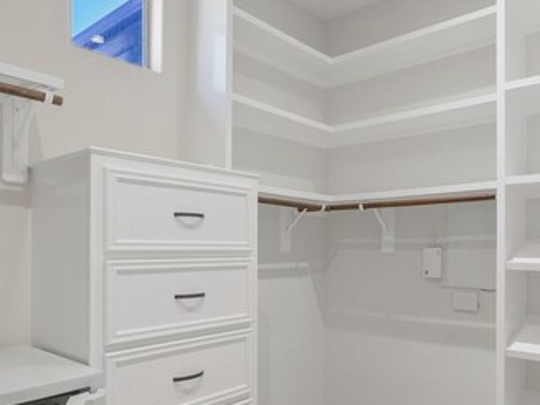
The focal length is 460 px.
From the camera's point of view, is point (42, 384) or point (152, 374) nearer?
point (42, 384)

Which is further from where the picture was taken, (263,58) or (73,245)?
(263,58)

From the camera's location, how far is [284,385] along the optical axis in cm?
252

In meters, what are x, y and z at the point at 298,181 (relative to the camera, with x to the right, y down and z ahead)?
(0.18, -0.12, 2.70)

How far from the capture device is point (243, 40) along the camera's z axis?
7.93 feet

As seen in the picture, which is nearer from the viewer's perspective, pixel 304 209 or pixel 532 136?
pixel 532 136

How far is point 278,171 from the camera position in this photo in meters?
2.61

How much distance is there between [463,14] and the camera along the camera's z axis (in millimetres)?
2373

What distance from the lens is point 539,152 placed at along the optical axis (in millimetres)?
1999

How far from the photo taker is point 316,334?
8.94ft

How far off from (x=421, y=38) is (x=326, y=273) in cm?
142

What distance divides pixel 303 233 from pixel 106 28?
54.5 inches

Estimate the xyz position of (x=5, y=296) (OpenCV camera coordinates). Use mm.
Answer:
(-873, 324, 1630)

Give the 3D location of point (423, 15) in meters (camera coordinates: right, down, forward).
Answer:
(0.85, -1.01, 2.53)

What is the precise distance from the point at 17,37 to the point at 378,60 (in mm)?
1625

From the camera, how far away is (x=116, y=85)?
2011mm

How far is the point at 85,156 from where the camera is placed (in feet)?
4.53

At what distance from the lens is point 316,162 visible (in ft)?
9.31

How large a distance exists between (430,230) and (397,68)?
0.92 m

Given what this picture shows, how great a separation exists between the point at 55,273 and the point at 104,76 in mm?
847

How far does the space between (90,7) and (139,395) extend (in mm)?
1539

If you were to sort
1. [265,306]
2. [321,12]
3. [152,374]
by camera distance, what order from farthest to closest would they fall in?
1. [321,12]
2. [265,306]
3. [152,374]

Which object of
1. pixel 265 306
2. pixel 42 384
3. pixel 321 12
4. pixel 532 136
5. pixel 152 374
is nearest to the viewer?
pixel 42 384
